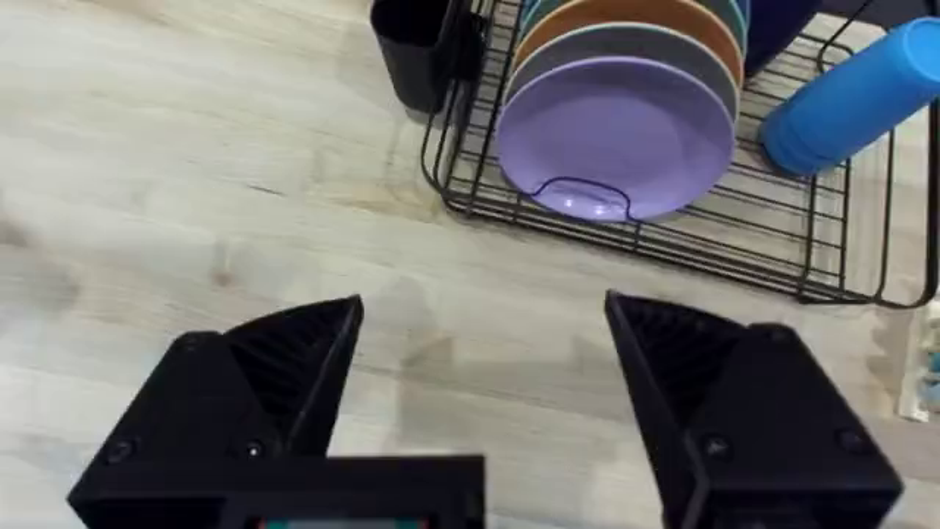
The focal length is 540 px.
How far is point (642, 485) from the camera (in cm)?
43.9
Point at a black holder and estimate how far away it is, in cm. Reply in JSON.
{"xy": [419, 53], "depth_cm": 37.5}
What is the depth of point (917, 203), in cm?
52.5
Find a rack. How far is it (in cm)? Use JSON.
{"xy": [485, 199], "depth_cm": 47.5}
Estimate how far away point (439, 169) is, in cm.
49.1
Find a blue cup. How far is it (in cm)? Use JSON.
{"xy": [851, 96], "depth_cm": 41.3}
